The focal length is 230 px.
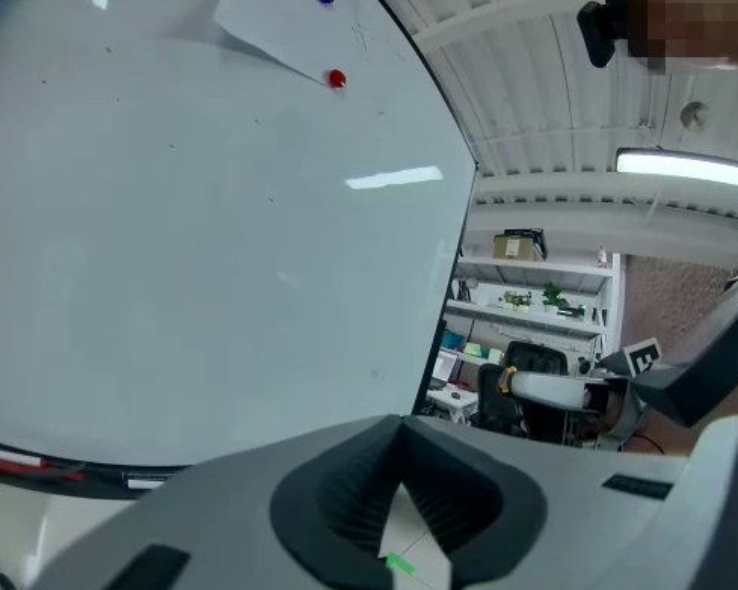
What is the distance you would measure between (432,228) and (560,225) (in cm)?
251.0

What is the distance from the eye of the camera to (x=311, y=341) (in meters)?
0.35

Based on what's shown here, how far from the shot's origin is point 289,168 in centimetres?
28.3

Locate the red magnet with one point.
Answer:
[334, 80]

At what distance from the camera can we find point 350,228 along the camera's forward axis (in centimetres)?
37.6

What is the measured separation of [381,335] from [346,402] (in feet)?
0.50

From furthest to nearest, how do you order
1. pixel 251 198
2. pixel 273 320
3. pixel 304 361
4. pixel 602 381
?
1. pixel 304 361
2. pixel 273 320
3. pixel 251 198
4. pixel 602 381

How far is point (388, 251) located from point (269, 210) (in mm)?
244

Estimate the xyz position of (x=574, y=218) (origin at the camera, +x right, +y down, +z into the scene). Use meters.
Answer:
(2.259, -0.893, 1.884)

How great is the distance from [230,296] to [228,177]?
140mm

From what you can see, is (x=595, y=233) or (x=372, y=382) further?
(x=595, y=233)

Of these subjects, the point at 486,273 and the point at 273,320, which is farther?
the point at 486,273

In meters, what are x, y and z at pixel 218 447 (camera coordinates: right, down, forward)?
(-0.213, 0.205, 0.253)

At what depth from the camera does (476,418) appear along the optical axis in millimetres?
1132

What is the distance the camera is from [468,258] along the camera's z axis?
204.6 centimetres

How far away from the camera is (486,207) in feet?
8.69

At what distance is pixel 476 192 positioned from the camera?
239.1 cm

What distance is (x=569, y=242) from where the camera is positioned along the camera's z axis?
200.9 centimetres
